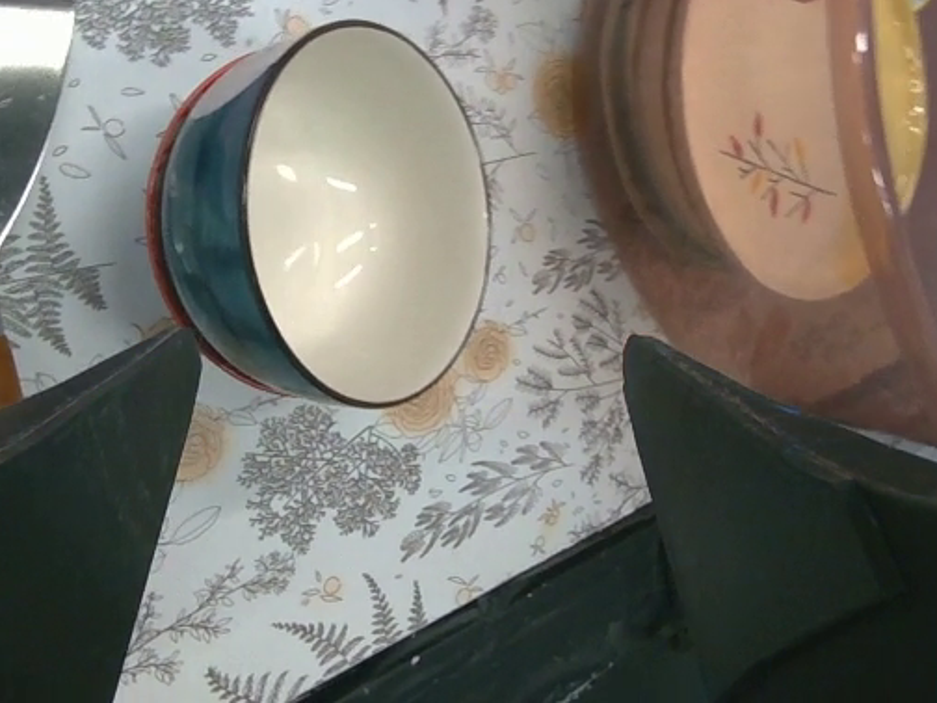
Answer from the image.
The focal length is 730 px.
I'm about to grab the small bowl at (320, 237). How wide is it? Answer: The small bowl at (320, 237) is roughly 4.5 inches across.
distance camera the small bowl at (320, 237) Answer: In this image, the depth of the small bowl at (320, 237) is roughly 9.6 inches.
